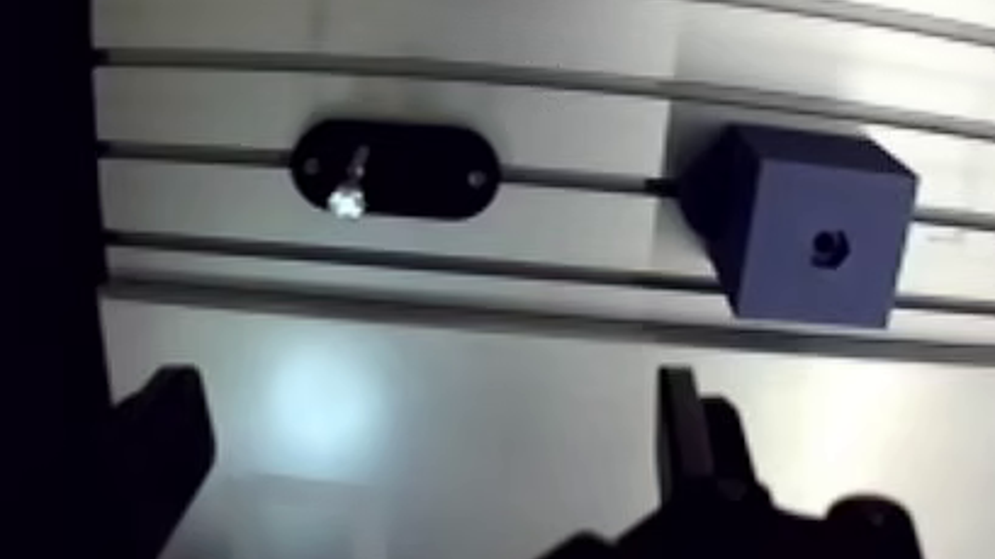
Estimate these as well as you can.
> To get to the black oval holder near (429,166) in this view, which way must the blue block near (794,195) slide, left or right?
left
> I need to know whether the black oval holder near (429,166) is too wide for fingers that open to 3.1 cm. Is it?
yes
